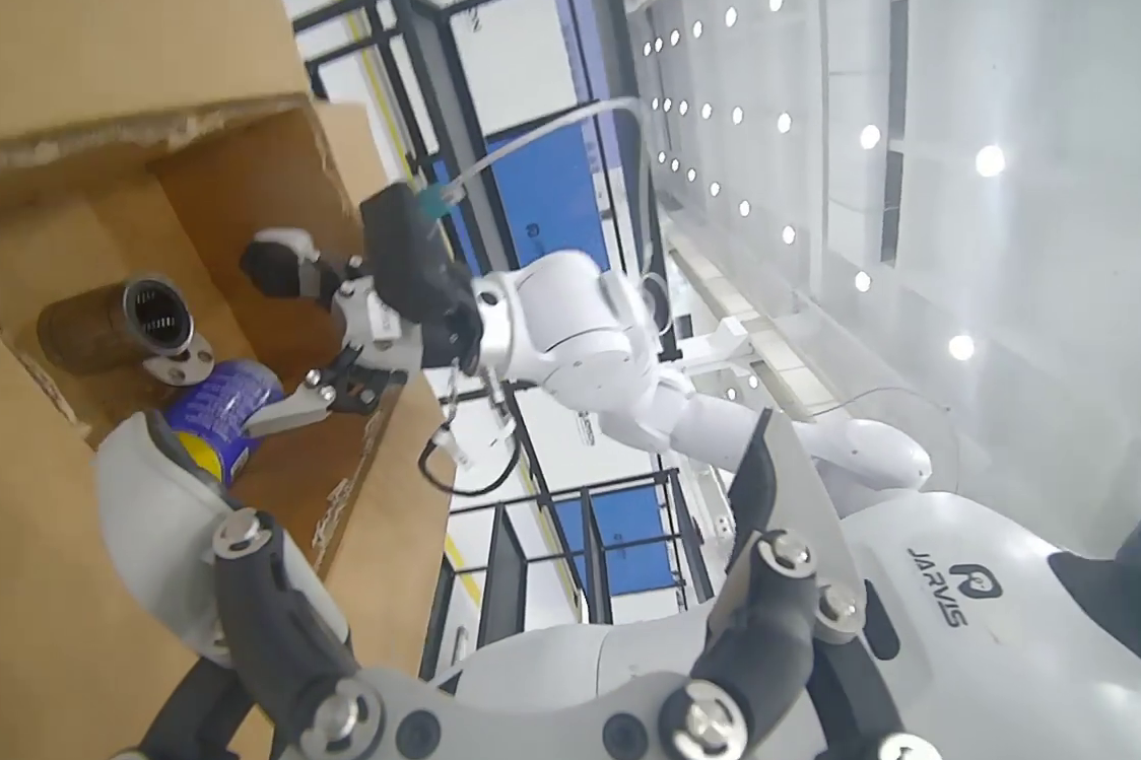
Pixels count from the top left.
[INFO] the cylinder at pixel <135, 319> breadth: 4.8 cm
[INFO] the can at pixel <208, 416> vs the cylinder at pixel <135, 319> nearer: The cylinder
